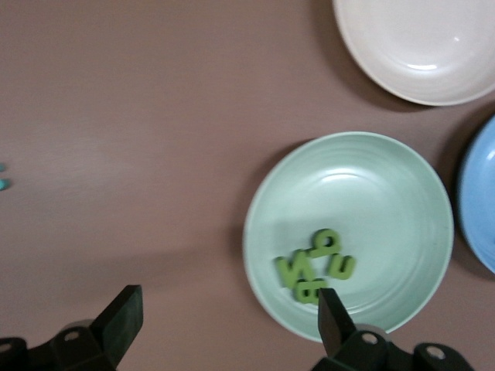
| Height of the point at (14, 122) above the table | 0 millimetres. |
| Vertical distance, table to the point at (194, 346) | 0 millimetres. |
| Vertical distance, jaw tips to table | 123 millimetres. |
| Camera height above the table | 280 millimetres. |
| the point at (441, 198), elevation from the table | 28 millimetres. |
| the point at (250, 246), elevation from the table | 23 millimetres. |
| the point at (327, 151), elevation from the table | 16 millimetres. |
